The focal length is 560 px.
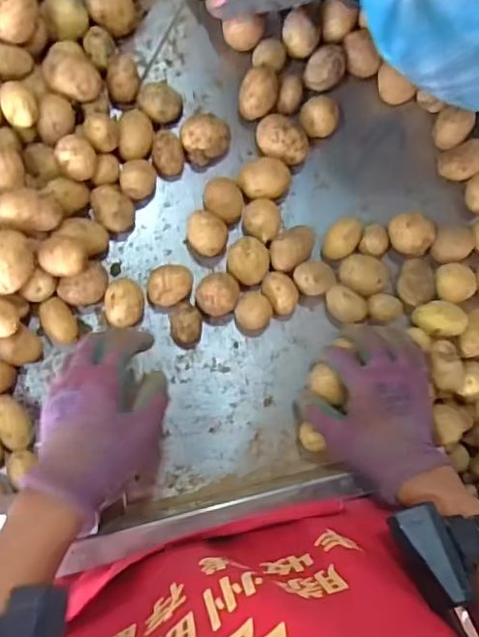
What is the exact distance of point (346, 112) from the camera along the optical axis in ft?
1.967

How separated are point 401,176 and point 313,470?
0.314m

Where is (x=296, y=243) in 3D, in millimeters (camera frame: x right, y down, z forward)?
(54, -71, 552)

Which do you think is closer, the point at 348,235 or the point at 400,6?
the point at 400,6

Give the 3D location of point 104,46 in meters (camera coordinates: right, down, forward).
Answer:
(-0.125, -0.249, 0.542)

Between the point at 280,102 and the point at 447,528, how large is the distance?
41.9 cm

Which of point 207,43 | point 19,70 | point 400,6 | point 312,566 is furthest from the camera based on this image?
point 207,43

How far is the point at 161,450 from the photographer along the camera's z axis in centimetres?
53.5

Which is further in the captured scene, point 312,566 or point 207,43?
point 207,43

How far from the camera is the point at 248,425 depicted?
0.546 metres

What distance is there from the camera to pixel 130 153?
1.759ft

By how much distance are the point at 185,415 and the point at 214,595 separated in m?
0.226

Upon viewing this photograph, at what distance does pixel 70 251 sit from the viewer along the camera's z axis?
0.485m

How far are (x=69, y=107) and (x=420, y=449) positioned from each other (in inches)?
16.71

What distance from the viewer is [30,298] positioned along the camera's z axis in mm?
493

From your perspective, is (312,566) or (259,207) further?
(259,207)

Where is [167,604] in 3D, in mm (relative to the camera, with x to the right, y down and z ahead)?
(-50, 198, 372)

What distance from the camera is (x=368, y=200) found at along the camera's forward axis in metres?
0.600

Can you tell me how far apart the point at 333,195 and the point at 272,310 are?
5.76 inches

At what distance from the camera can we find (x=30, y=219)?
0.476m

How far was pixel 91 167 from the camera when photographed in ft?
1.661

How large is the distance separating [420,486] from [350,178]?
12.72 inches

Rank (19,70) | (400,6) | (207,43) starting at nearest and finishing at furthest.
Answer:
1. (400,6)
2. (19,70)
3. (207,43)
